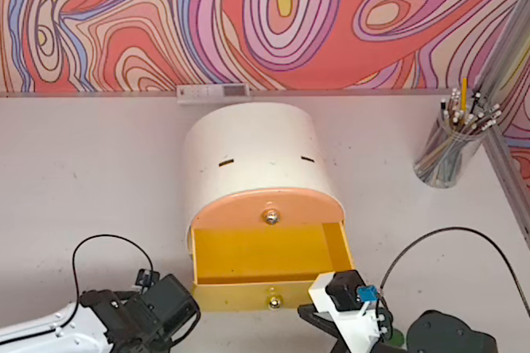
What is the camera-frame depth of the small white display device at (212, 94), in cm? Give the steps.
True size ≈ 15.6 cm
Edges: (175, 96), (250, 92)
Size in pixels = √((250 − 175)² + (96 − 92)²) = 75 px
Focal length ≈ 580 px
Depth = focal length × true size / size in pixels = 580 × 15.6 / 75 = 120.6 cm
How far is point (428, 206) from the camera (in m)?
1.073
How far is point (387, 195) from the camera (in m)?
1.109
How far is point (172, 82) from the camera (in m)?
1.244
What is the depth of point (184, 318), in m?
0.705
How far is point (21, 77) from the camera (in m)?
1.236
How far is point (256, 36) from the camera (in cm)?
116.4
